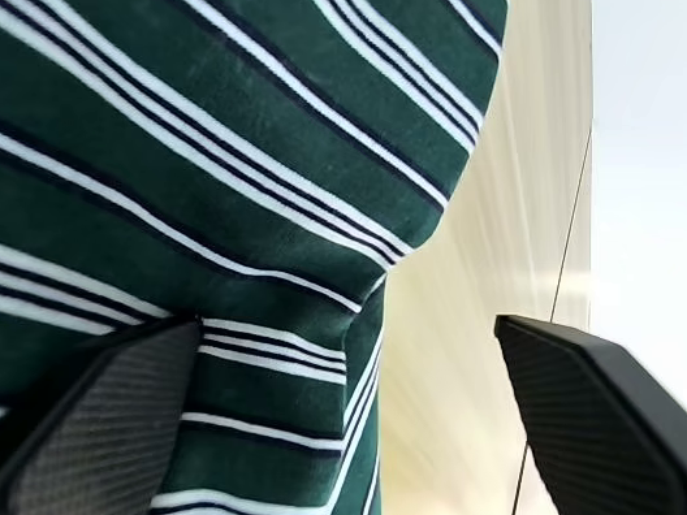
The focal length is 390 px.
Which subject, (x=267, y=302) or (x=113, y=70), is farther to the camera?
(x=267, y=302)

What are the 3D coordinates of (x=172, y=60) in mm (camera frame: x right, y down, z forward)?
(-32, -36, 77)

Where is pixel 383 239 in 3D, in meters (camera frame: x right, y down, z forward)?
(0.012, -0.005, 0.122)

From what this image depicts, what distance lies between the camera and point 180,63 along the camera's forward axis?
7.8 centimetres

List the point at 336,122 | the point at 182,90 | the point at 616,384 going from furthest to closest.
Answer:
the point at 336,122, the point at 182,90, the point at 616,384

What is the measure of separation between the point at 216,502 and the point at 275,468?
0.01m

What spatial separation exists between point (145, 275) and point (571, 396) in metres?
0.08

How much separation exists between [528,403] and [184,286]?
8.1 centimetres

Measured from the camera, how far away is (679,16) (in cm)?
49.0

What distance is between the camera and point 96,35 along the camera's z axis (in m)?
0.07

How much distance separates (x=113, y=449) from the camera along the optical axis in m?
0.06

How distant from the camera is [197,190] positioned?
0.09m

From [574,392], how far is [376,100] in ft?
0.28

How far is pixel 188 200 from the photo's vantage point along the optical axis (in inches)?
3.40

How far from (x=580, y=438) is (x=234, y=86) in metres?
0.09

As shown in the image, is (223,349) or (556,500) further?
(223,349)

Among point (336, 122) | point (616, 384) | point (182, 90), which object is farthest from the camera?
point (336, 122)

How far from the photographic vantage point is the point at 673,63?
513 millimetres

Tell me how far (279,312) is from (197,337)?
0.02 m

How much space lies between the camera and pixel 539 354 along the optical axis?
78 millimetres

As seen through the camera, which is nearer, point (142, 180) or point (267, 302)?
point (142, 180)

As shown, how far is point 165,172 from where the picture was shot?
82 millimetres

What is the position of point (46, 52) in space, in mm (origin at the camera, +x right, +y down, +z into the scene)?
(-47, -32, 66)
